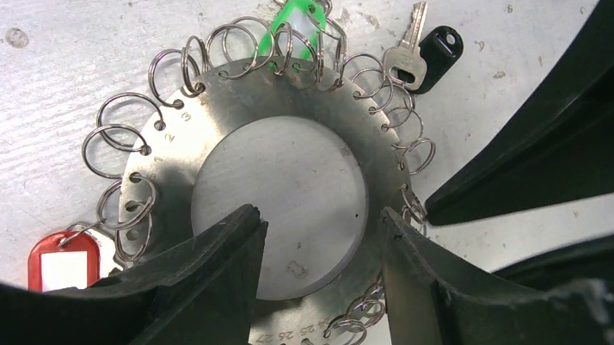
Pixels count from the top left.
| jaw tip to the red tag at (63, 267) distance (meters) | 0.099 |
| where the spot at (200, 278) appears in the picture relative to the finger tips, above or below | below |
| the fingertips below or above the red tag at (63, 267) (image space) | above |
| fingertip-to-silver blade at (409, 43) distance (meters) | 0.114 |
